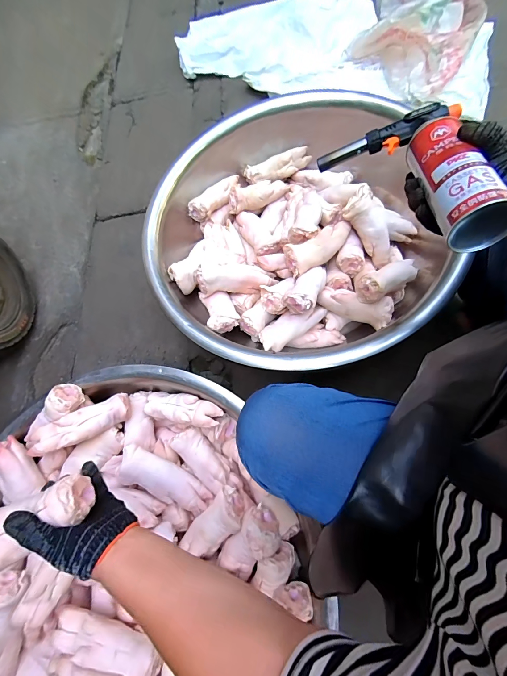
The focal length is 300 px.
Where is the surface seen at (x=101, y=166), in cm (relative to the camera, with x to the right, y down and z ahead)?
(-57.2, -64.8, 115.0)

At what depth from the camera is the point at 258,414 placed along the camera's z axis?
0.324 metres

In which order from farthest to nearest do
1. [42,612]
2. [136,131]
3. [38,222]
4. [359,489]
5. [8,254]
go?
[136,131], [38,222], [8,254], [42,612], [359,489]

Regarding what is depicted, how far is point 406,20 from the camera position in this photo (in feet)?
3.443

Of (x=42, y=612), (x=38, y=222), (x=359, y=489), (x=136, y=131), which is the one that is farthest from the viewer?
(x=136, y=131)

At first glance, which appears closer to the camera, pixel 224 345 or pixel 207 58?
pixel 224 345

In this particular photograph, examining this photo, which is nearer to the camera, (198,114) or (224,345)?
(224,345)

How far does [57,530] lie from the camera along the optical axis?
0.324m

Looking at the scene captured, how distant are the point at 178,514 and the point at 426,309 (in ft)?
1.944

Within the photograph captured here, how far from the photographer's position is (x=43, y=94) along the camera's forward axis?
132.8cm

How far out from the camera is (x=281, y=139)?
0.874m

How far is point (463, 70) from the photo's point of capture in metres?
0.977

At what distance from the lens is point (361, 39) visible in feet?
3.549

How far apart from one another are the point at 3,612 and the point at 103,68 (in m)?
1.885

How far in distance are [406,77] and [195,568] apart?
1.418 m

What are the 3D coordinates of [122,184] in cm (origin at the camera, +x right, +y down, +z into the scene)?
(-48.8, -56.9, 113.1)

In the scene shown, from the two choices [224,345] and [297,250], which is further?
[297,250]

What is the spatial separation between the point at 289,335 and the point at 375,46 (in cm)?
115.5

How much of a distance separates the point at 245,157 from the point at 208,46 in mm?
741

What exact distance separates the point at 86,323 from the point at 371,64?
1.349m

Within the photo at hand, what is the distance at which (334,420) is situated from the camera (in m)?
0.330

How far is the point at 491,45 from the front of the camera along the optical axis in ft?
3.366

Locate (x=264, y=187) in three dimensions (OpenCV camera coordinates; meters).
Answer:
(0.030, -0.415, 0.843)
